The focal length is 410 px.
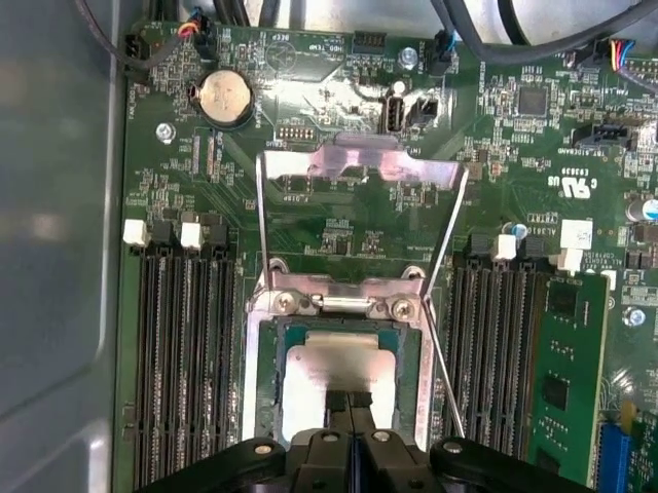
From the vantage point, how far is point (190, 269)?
16.0 cm

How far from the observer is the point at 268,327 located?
16.3 centimetres

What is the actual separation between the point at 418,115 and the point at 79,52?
12.0 cm

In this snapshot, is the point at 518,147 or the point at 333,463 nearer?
the point at 333,463

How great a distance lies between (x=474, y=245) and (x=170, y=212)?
11.7cm

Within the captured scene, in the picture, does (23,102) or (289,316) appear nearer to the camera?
(23,102)

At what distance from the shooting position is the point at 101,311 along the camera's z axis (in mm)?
156

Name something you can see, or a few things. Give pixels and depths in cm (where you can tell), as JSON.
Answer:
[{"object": "motherboard", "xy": [339, 230], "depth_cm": 16.4}, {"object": "flat silver-grey square cpu", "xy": [335, 370], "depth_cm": 15.7}, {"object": "thin wire locking lever", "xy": [445, 376]}, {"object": "thin silver frame-shaped cpu cover", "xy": [360, 166]}]

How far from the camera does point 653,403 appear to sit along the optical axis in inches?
6.64

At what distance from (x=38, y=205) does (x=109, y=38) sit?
7.3 centimetres

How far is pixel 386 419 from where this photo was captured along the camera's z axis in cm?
15.8

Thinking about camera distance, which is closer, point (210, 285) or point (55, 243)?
point (55, 243)

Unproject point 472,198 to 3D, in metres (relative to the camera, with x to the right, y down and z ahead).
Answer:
(0.059, -0.021, 0.165)

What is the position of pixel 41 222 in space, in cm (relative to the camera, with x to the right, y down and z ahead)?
(-8.5, -0.9, 12.1)

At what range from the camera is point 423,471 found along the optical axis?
0.09 meters

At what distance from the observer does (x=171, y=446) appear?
6.48 inches

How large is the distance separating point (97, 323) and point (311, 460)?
103 millimetres

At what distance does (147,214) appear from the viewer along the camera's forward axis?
163 millimetres
